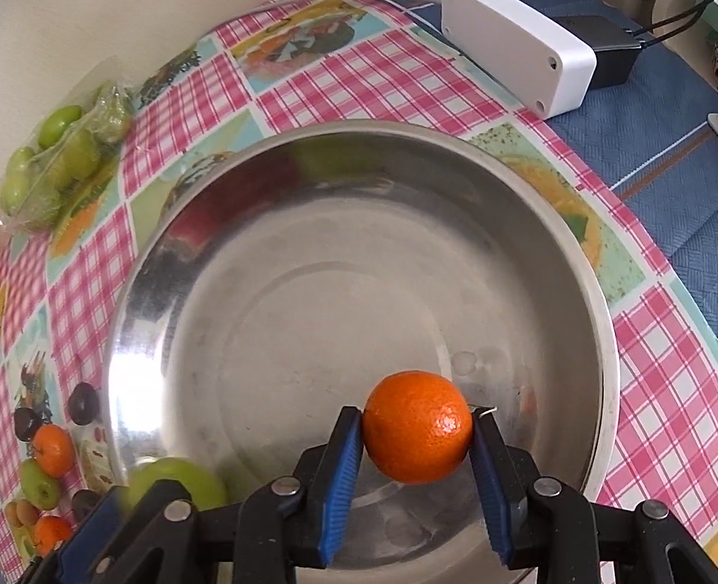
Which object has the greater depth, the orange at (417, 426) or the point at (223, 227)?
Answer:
The point at (223, 227)
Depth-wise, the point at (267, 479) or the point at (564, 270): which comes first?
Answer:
The point at (564, 270)
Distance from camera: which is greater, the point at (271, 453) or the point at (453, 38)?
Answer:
The point at (453, 38)
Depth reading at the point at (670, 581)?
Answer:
32 millimeters
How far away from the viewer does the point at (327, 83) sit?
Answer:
226 millimeters
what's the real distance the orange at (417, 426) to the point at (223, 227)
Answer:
147 millimeters
